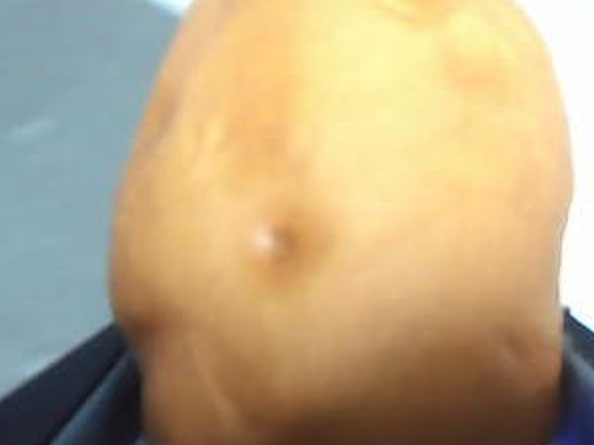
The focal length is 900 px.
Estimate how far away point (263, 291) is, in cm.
9.0
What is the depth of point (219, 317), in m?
0.091
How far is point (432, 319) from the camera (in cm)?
9.1
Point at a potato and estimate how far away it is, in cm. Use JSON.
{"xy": [346, 195], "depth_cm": 9.1}
